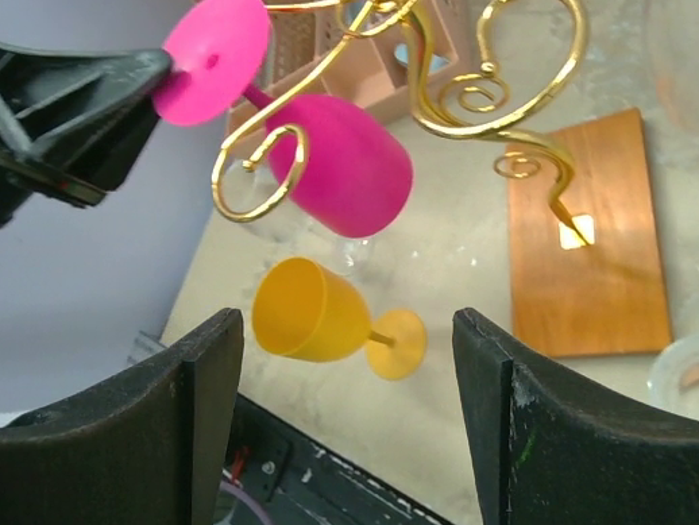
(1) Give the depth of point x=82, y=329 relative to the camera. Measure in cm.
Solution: The camera is 79.7cm from point x=82, y=329.
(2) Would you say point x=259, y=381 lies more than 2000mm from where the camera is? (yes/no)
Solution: No
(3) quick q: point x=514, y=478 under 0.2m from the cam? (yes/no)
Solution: Yes
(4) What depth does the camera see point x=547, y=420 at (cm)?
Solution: Approximately 7.9cm.
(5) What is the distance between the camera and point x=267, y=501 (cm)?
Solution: About 58.3cm from the camera.
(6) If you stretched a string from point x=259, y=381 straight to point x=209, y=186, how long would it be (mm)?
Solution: It comes to 377mm.
